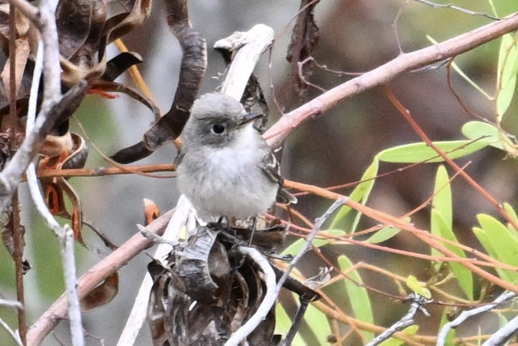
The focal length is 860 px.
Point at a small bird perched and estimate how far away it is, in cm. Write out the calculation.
Location: (227, 161)
Edge pixels: (199, 97), (250, 217)
Apparent size = √((250 - 199)² + (217 - 97)²) = 130 px
Real size ≈ 7.5 cm
Depth = focal length × real size / apparent size = 860 × 7.5 / 130 = 49.6 cm
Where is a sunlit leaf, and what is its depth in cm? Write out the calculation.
Location: (429, 152)
Edge pixels: (377, 156), (490, 143)
Apparent size = √((490 - 377)² + (156 - 143)²) = 114 px
Real size ≈ 7.3 cm
Depth = focal length × real size / apparent size = 860 × 7.3 / 114 = 55.1 cm
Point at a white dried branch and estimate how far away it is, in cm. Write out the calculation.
Location: (243, 56)
Edge pixels: (226, 94), (259, 24)
Apparent size = √((259 - 226)² + (94 - 24)²) = 77 px
Real size ≈ 4.7 cm
Depth = focal length × real size / apparent size = 860 × 4.7 / 77 = 52.5 cm
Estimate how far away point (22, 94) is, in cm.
43.0
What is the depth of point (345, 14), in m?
0.718
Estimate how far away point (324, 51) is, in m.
0.722
